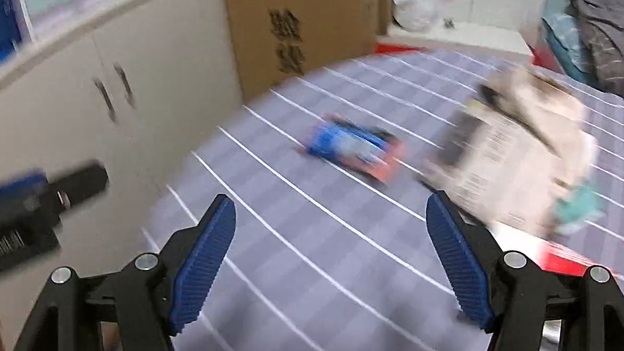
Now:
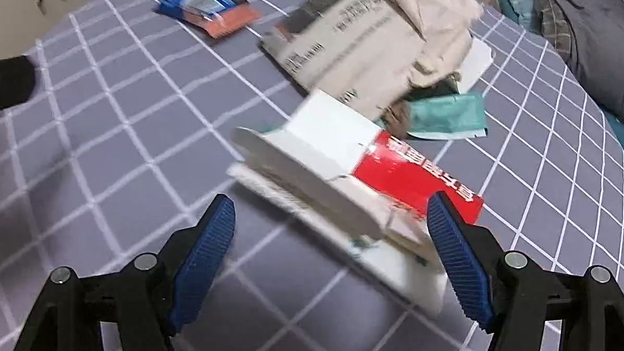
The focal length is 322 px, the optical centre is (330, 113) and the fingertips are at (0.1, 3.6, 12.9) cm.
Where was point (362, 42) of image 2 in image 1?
[518, 171]
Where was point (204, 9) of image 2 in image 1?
[361, 152]
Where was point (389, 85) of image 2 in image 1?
[542, 203]
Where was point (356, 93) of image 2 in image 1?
[524, 217]
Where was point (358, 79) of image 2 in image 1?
[521, 205]
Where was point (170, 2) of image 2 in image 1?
[322, 148]
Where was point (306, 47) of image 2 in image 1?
[471, 182]
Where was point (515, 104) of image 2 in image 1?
[614, 176]
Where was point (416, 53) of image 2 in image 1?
[556, 171]
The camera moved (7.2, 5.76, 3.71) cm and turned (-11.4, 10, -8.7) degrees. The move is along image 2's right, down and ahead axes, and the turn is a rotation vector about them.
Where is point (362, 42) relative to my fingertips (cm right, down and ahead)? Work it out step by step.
Same point in image 1: (518, 171)
Lens distortion: too large to triangulate
Depth by eye ≈ 19.0 cm
Right of the camera = (x - centre x) * depth / focal length = (362 - 330) * 19.0 / 322 = 1.9 cm
Down from the camera = (y - centre y) * depth / focal length = (42 - 113) * 19.0 / 322 = -4.2 cm
From the fingertips = (right, down, depth) - fingertips = (1.9, -4.2, 19.0) - (0.1, 3.6, 12.9) = (1.8, -7.8, 6.1) cm
Between the fingers? no
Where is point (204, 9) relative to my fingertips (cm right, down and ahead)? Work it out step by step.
Same point in image 1: (361, 152)
Lens distortion: too large to triangulate
Depth by eye ≈ 20.7 cm
Right of the camera ≈ -9.0 cm
Down from the camera ≈ -7.4 cm
From the fingertips = (right, down, depth) - fingertips = (-9.0, -7.4, 20.7) - (0.1, 3.6, 12.9) = (-9.1, -11.0, 7.8) cm
Between the fingers? no
